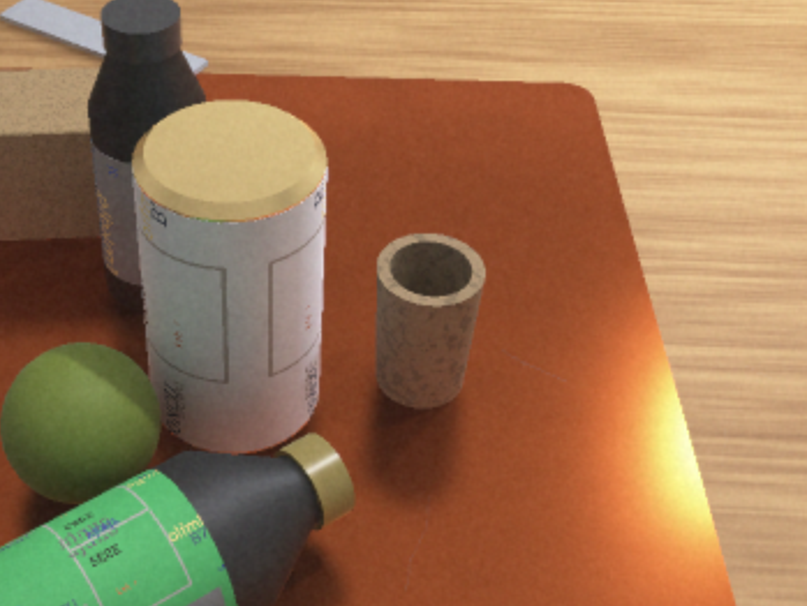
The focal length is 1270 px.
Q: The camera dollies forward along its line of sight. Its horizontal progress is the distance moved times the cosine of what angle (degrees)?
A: ~43 degrees
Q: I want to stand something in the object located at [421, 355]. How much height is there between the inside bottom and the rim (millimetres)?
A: ~54 mm
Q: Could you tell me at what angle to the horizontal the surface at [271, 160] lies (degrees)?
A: ~0 degrees
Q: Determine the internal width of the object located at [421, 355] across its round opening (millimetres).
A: ~31 mm
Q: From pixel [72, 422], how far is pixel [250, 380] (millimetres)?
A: ~65 mm
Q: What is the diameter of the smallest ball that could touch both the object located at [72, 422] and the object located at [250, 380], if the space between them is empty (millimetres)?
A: ~5 mm
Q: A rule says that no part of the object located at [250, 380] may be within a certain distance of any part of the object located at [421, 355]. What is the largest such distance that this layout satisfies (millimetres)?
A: ~22 mm
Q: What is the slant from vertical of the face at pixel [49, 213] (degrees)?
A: ~0 degrees
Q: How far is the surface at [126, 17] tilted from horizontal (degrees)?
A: ~0 degrees
